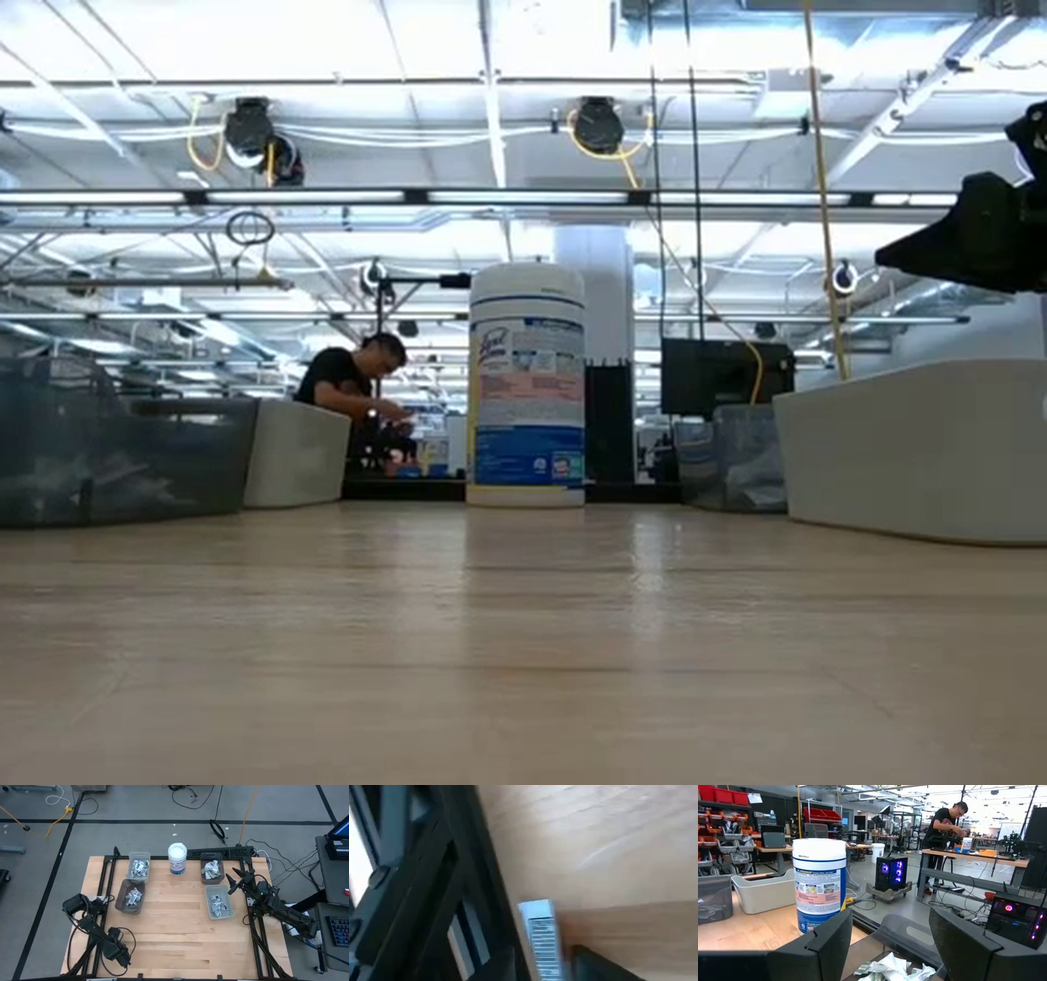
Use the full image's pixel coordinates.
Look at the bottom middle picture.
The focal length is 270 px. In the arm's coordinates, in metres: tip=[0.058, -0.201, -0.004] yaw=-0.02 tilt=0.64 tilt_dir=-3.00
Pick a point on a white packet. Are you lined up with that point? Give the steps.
White packet: pixel (545, 954)
Where the gripper would land if lowered straight down: (542, 953)
Gap right in the image ≈ 0.004 m
Gap up in the image ≈ 0.004 m
Image right, in the arm's axes = (cos(yaw), sin(yaw)) = (cos(-0.02), sin(-0.02)) = (1.000, -0.020)
Image up, in the arm's axes = (-sin(yaw), cos(yaw)) = (0.020, 1.000)
Move = gap right × image right + gap up × image up = 0.004 × (1.000, -0.020) + 0.004 × (0.020, 1.000) = (0.004, 0.004) m
Target = tip + move = (0.058, -0.201) + (0.004, 0.004) = (0.062, -0.197) m
Length of the move = √(0.004² + 0.004²) = 0.006 m
Lined up (within 0.02 m)? 0.006 < 0.02, so yes
